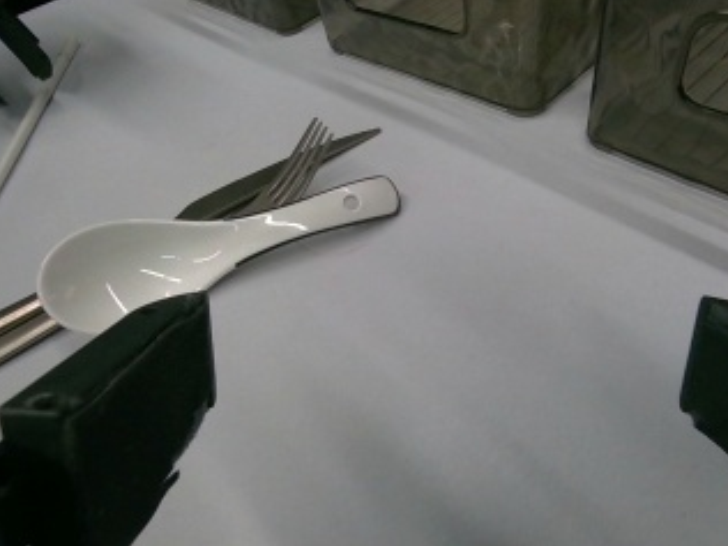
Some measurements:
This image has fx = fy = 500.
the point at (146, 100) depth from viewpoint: 320 millimetres
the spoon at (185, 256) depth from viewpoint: 203 millimetres
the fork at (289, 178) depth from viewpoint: 230 millimetres
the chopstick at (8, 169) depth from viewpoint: 301 millimetres
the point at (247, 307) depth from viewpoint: 192 millimetres
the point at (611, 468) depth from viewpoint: 126 millimetres
